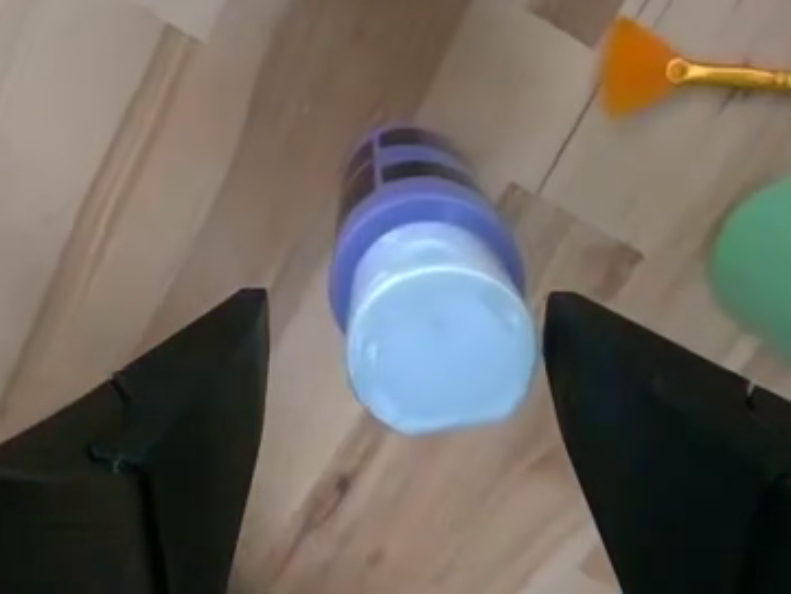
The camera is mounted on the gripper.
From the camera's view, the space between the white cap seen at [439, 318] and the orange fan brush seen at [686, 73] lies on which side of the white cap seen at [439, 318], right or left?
right
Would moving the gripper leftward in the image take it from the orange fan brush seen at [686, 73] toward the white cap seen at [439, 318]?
yes
